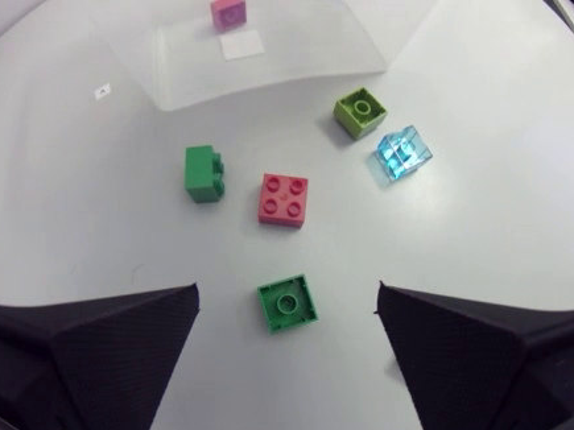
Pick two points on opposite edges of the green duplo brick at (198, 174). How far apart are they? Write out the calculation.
Real span ~ 2.5 cm
Edges: (185, 174), (222, 174)
Apparent span = 222 - 185 = 37 px
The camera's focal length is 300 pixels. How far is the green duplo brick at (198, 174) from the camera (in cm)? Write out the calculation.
Distance from the camera = focal length * real span / apparent span = 300 * 2.5 / 37 = 20.3 cm
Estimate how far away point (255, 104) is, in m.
0.24
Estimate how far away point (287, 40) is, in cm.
19.4
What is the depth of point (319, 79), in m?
0.26
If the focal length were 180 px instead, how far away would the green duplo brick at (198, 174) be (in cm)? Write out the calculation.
Distance from the camera = focal length * real span / apparent span = 180 * 2.5 / 37 = 12.2 cm
